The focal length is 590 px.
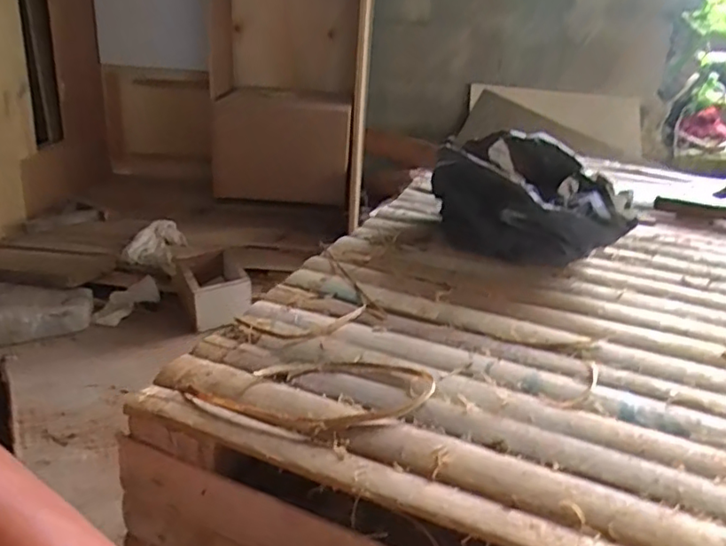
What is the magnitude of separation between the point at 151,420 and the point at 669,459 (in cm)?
26.3

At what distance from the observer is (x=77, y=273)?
1376 mm

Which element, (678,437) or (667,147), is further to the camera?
(667,147)

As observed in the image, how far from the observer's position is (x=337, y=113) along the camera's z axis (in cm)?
206.4

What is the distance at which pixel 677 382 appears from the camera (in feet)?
1.154

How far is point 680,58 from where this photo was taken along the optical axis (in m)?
2.123

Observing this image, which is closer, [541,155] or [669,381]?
[669,381]

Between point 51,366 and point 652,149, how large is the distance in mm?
2181

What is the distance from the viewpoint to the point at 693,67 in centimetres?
212.6

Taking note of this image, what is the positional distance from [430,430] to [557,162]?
336mm

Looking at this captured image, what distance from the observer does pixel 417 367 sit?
35.0 centimetres

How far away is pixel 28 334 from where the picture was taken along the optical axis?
1.211 m

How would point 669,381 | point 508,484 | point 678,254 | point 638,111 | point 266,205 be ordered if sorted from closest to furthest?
point 508,484 < point 669,381 < point 678,254 < point 266,205 < point 638,111

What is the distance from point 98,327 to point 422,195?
0.871 metres

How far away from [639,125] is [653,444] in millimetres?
2251

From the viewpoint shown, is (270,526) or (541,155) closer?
(270,526)

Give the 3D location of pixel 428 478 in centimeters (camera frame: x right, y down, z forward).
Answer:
(3.0, 9.5, 27.6)

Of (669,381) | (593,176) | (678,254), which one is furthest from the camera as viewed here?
(678,254)

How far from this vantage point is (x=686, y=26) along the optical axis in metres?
2.097

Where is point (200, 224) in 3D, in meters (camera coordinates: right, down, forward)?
(-0.510, -0.153, 1.860)

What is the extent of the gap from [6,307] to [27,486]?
1.152 metres

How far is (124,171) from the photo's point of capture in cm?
220.1

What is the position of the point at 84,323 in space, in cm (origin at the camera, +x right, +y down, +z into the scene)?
(-58.2, 10.6, 123.8)
